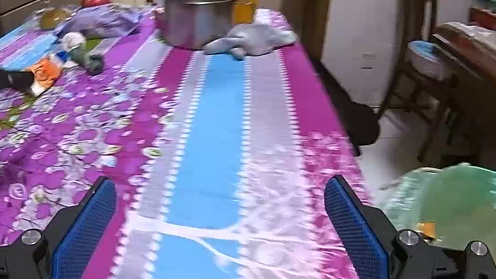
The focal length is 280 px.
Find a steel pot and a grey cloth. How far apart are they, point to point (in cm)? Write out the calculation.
Steel pot: at (196, 16), depth ≈ 46.3 cm
Grey cloth: at (254, 39), depth ≈ 46.5 cm
Gap across the image ≈ 10.5 cm
Depth gap = 46.5 - 46.3 = 0.2 cm
Total distance = √(gap across the image² + depth gap²) = √(10.5² + 0.2²) = 10.5 cm
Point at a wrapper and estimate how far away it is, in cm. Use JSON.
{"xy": [47, 69], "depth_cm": 38.2}
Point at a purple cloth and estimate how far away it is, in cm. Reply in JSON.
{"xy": [102, 20], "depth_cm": 52.8}
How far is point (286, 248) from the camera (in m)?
0.19
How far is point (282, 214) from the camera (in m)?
0.21
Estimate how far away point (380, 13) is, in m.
1.39
